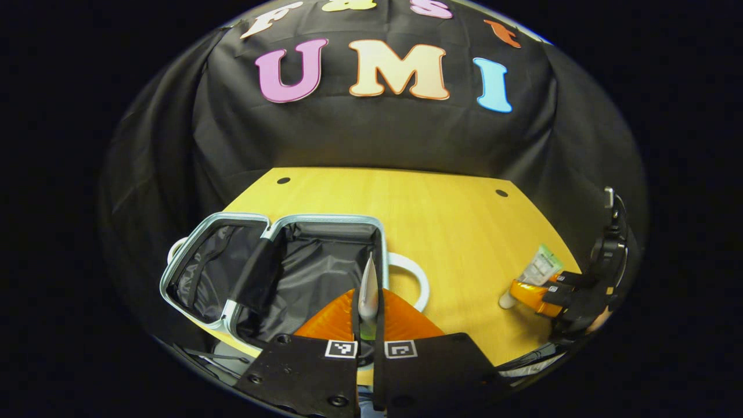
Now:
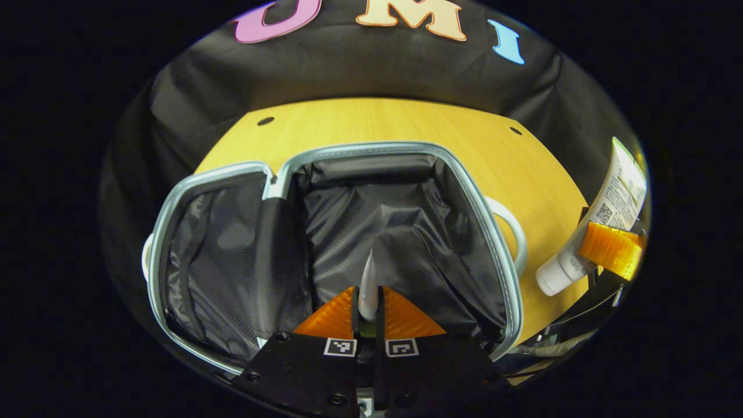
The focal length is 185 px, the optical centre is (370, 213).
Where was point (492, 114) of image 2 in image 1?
[481, 178]
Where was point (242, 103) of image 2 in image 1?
[269, 158]
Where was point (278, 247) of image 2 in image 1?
[260, 264]
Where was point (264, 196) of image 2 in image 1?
[261, 236]
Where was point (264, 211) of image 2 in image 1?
[258, 244]
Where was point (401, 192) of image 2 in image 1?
[352, 249]
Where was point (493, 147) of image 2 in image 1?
[463, 211]
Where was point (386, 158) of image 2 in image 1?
[339, 224]
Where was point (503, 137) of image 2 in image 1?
[481, 201]
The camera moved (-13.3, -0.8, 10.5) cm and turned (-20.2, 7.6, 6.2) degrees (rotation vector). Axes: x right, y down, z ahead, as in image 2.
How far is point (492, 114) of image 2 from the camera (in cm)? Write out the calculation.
Match in image 1: (481, 178)
Lens distortion: too large to triangulate
Depth ≈ 52.3 cm
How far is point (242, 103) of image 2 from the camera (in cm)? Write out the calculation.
Match in image 1: (269, 158)
Lens distortion: too large to triangulate
Depth ≈ 38.9 cm
